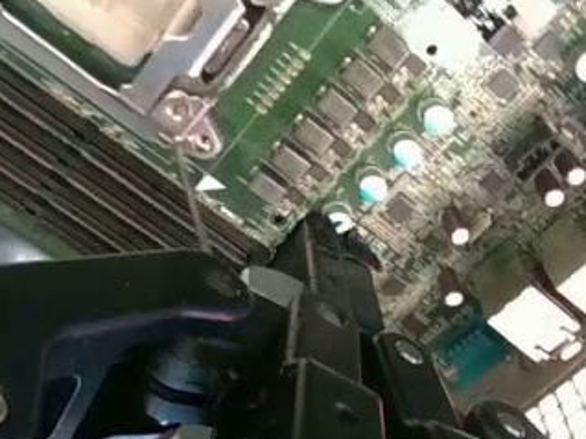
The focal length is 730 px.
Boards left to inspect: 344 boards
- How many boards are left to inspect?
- 344 boards
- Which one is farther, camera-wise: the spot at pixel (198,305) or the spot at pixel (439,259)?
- the spot at pixel (439,259)
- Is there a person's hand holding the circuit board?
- No, there isn't.
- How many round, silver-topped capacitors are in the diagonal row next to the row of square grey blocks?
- Four
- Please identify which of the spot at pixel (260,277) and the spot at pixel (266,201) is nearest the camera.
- the spot at pixel (260,277)
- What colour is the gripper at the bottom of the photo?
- The gripper is black.
